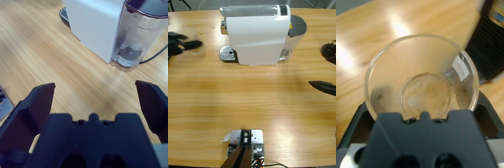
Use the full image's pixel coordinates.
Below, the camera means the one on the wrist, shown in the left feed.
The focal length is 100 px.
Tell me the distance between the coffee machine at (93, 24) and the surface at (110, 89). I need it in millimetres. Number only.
163
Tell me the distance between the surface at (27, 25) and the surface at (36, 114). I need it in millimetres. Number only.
441
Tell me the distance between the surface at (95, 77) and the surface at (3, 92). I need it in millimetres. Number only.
260
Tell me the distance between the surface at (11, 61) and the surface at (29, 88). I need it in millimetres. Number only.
121
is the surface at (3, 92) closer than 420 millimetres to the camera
Yes.
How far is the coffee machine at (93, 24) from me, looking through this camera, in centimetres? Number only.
24.4
